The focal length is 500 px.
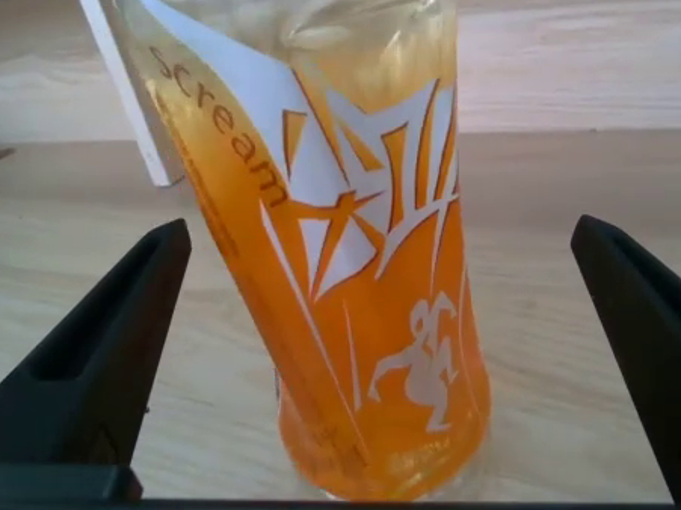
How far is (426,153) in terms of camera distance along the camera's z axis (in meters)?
0.089

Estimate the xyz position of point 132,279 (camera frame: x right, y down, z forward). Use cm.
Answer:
(-4.2, 0.5, 9.9)

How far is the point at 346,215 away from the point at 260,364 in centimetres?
13.6

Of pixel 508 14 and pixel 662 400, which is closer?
pixel 662 400

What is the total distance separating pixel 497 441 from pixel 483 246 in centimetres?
10.8

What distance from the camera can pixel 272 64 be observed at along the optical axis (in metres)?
0.073

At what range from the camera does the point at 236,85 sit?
76mm

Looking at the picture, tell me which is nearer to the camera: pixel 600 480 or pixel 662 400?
pixel 662 400

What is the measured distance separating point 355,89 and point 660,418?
79 mm

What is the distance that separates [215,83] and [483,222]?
0.689ft

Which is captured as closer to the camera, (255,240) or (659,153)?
(255,240)

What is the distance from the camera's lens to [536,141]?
328 mm

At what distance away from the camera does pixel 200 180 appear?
91mm

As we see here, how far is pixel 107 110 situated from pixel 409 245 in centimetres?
49.8

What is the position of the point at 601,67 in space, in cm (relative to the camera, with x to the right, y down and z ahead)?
(16.8, -12.1, 31.2)

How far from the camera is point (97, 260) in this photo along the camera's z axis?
31.2 centimetres

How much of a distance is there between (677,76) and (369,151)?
307mm

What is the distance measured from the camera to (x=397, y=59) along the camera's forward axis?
0.077 meters

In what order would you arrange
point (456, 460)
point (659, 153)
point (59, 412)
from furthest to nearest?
point (659, 153) → point (456, 460) → point (59, 412)

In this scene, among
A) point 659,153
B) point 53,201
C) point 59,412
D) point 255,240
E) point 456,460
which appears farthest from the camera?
point 53,201

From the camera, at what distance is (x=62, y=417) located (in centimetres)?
6.9

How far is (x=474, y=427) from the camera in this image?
13.5cm

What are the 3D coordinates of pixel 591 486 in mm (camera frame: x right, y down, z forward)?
(75, 69, 145)
